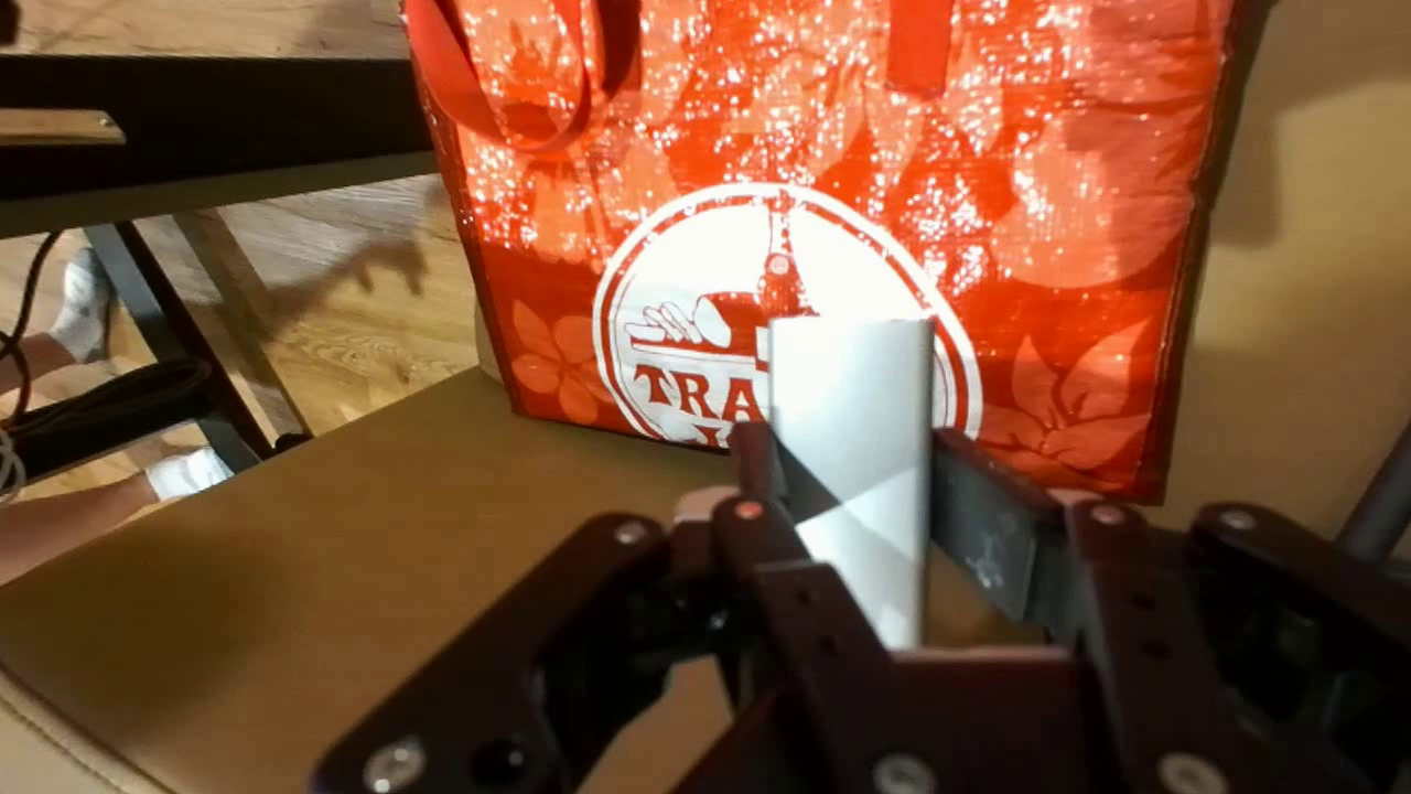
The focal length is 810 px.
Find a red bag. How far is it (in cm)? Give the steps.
Position in the image: (732, 163)
Endpoints: (467, 248), (1197, 248)
Apparent span = 1197 - 467 = 730 px
True span ~ 28.4 cm
Distance = focal length * true span / apparent span = 810 * 28.4 / 730 = 31.5 cm
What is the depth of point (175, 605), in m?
0.27
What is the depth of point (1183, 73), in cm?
21.8
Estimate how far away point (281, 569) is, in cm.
29.3
